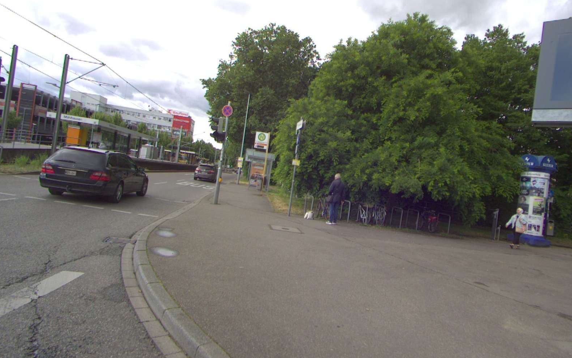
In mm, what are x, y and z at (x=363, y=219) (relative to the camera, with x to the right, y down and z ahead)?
(3462, 1714, 15613)

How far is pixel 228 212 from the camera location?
1246 centimetres

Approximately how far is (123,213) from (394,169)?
31.4ft

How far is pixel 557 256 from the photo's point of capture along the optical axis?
1241 centimetres

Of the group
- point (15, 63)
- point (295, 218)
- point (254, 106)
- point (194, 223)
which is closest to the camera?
point (194, 223)

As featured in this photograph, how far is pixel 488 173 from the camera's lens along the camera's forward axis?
1612 cm

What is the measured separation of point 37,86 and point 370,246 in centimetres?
8721

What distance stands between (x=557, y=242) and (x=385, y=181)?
13.2 m

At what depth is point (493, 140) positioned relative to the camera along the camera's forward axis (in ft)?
56.8

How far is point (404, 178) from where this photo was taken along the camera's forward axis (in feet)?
41.7

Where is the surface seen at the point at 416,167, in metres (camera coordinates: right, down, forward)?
(5.30, -0.45, 14.09)

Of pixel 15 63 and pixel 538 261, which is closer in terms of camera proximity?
pixel 538 261

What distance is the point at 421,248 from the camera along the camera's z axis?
9.78 m

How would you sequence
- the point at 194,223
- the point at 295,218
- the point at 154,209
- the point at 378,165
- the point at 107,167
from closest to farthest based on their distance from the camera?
the point at 194,223 < the point at 107,167 < the point at 154,209 < the point at 295,218 < the point at 378,165

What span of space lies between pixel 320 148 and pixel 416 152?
3955mm

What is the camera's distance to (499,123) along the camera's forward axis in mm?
20347

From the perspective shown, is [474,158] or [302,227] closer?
[302,227]

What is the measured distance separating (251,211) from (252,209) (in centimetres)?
64

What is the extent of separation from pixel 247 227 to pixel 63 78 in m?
23.3

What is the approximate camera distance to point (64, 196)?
10.7m

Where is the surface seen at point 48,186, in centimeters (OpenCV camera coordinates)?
(-602, 17, 952)

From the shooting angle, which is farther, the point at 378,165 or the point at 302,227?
the point at 378,165

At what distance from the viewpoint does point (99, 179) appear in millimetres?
9784
